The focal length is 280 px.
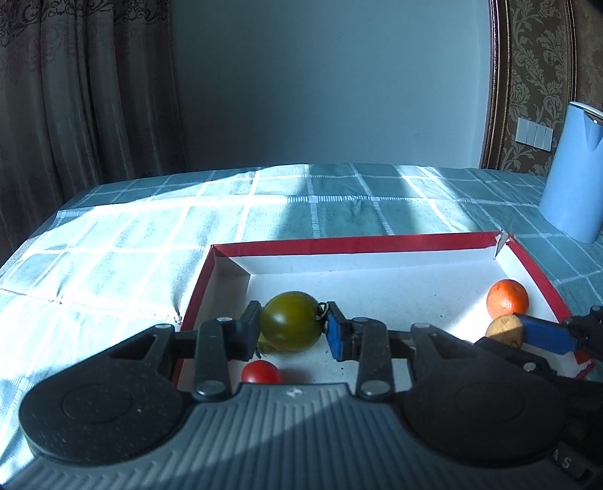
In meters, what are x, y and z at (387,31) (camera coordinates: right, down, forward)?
(0.324, -0.712, 0.731)

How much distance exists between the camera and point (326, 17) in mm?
757

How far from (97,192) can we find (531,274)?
2.386 feet

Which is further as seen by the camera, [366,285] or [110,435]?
[366,285]

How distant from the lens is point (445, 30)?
0.660 m

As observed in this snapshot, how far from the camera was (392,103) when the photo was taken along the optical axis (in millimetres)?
874

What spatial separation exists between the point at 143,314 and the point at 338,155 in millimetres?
955

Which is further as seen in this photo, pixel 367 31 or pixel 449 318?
pixel 367 31

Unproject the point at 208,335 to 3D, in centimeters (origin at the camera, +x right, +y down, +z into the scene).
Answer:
(-2.9, 3.3, 9.0)

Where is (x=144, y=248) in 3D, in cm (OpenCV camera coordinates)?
(-18.1, 1.2, 30.8)

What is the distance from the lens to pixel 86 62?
56.6 cm

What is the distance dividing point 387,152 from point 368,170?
557 millimetres

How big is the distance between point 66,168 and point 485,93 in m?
1.331

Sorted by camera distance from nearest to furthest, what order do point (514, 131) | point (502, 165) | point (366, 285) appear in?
1. point (366, 285)
2. point (514, 131)
3. point (502, 165)

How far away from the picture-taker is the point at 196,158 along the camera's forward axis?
3.845ft

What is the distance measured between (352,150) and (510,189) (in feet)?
2.144

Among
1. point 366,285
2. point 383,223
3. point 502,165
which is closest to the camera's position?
point 366,285

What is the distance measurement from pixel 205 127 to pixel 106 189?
69.4cm

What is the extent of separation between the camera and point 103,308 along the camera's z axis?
0.735 feet

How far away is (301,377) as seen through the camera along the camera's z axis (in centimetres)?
17.5

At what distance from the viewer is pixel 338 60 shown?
0.840 m

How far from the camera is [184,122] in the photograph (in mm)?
1089

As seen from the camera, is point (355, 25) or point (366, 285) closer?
point (366, 285)
